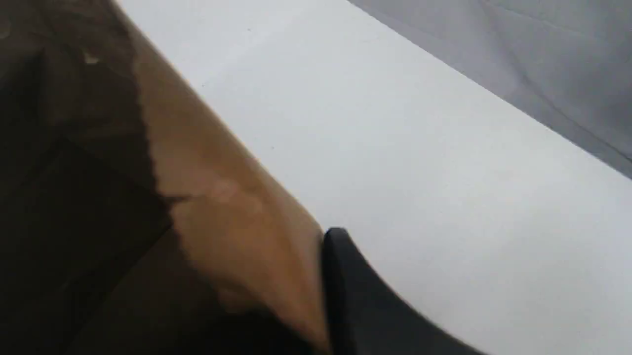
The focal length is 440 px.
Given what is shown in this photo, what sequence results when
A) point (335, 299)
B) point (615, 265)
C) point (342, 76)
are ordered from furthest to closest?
1. point (342, 76)
2. point (615, 265)
3. point (335, 299)

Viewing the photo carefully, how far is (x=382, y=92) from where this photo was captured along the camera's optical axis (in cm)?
40.3

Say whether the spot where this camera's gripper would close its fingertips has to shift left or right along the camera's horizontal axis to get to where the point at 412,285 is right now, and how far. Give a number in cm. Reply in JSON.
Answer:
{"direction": "right", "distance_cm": 6.5}

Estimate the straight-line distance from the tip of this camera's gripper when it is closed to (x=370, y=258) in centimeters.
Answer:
21.3

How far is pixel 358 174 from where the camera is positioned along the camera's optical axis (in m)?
0.363

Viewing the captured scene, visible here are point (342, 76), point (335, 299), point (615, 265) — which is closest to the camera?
point (335, 299)

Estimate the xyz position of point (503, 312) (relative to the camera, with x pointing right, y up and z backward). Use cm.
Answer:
(12.4, -9.7, -29.5)

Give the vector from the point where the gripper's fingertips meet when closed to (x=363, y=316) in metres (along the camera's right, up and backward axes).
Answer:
(0.006, 0.002, 0.048)

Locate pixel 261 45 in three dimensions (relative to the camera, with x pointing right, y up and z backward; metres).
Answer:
(-0.055, 0.124, -0.452)

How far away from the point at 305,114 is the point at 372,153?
7.3cm

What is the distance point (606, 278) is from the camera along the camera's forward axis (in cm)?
29.7

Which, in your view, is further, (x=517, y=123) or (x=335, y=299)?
(x=517, y=123)

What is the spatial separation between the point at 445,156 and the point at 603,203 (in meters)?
0.116

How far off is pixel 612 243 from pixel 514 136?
105mm

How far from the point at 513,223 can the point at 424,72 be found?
16.0 centimetres

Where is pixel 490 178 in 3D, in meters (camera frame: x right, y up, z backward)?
(0.136, -0.009, -0.346)

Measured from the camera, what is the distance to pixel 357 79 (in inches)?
16.36

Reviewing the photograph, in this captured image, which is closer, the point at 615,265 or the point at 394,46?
the point at 615,265

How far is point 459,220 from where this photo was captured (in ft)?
1.089

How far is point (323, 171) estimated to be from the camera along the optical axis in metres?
0.368

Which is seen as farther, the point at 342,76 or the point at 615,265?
the point at 342,76

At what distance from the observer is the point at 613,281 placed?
0.969 ft

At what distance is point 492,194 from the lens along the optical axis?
0.339 meters

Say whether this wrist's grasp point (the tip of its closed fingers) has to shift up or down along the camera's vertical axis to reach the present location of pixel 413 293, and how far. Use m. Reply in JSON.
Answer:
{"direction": "down", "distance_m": 0.062}

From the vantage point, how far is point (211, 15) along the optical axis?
482 millimetres

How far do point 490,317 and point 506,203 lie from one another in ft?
0.285
